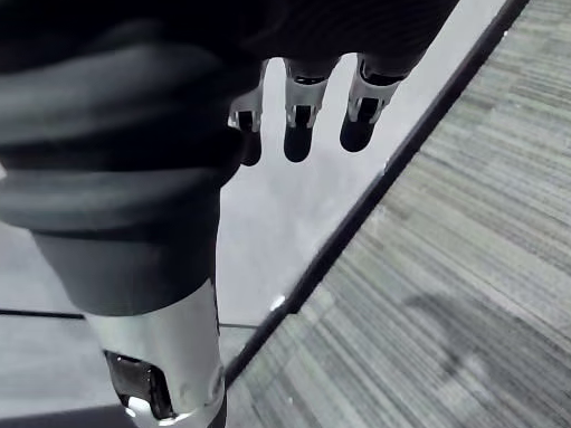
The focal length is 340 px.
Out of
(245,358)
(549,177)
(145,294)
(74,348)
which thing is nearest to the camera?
(145,294)

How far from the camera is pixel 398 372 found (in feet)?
2.03

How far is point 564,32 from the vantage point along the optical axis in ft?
2.10

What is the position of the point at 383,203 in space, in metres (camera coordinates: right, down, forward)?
(0.205, -0.021, 0.734)

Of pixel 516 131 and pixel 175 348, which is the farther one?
pixel 516 131

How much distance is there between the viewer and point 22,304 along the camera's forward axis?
1.270ft

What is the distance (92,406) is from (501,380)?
66.7cm

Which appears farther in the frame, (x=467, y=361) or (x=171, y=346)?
(x=467, y=361)

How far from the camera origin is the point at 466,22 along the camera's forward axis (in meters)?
0.65

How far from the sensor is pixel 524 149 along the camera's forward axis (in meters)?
0.62

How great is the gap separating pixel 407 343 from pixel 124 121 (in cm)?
67.5

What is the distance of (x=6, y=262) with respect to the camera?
0.35m

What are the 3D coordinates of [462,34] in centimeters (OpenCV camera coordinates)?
(31.7, -32.5, 65.4)

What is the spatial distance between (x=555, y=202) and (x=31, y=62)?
2.290ft

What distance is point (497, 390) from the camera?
535 millimetres

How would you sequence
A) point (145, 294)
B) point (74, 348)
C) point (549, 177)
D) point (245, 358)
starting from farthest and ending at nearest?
point (245, 358) → point (549, 177) → point (74, 348) → point (145, 294)

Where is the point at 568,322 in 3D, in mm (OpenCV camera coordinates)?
(402, 155, 517)

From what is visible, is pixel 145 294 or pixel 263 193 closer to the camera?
pixel 145 294

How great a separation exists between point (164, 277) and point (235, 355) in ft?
2.54

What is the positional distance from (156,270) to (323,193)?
60.2cm

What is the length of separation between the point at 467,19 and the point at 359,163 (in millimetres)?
308

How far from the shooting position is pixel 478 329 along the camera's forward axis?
1.885 feet

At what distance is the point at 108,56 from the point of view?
0.04 metres
